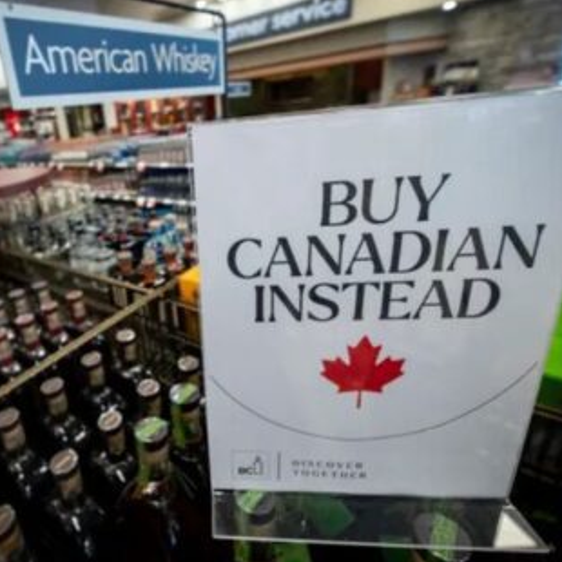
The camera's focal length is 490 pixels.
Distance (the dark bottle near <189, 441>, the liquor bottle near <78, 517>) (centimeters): 19
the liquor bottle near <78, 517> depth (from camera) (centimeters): 70
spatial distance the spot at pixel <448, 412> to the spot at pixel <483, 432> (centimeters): 4
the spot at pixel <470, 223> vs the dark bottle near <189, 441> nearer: spot at pixel <470, 223>
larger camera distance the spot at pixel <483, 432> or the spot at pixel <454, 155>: spot at pixel <483, 432>
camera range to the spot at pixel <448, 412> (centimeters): 48
